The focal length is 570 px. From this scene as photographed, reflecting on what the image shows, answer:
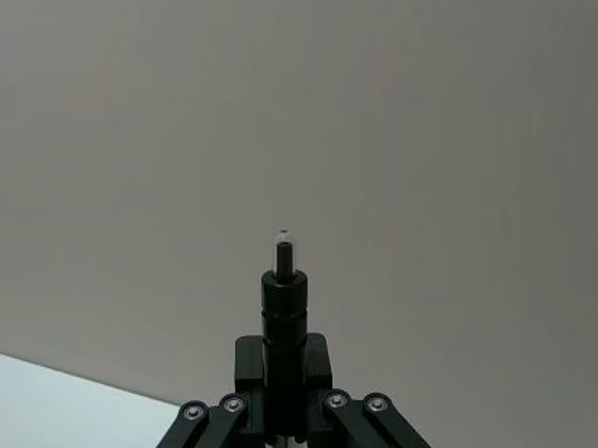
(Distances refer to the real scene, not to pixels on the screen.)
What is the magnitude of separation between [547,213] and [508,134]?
1.96 inches

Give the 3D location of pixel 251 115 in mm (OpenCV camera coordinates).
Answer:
(-31, -72, 372)

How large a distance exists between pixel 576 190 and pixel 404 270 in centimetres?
11.5

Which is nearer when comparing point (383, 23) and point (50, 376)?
point (383, 23)

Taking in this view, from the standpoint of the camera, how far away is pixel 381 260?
38.0 cm

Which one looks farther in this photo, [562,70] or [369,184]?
[369,184]

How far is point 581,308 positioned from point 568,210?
0.06m

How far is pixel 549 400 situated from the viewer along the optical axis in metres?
0.37

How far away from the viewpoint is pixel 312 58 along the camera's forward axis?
0.33 meters

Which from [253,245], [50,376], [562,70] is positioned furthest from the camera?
[50,376]

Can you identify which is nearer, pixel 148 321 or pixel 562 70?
pixel 562 70

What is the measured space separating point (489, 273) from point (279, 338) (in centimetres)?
23.3

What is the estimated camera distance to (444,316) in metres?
0.38

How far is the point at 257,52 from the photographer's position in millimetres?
348

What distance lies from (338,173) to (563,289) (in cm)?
14.5

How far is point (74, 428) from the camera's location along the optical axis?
546mm

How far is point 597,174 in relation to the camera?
0.973ft

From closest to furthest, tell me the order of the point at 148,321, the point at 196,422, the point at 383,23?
1. the point at 196,422
2. the point at 383,23
3. the point at 148,321

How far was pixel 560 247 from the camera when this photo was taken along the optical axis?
1.061ft

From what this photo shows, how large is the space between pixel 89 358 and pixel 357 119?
413 mm

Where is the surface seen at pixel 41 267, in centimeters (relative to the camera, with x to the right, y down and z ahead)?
(-26.0, 4.4, 56.6)

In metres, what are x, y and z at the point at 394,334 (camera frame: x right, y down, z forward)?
(0.065, 0.075, 0.404)

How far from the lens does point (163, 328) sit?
518 millimetres
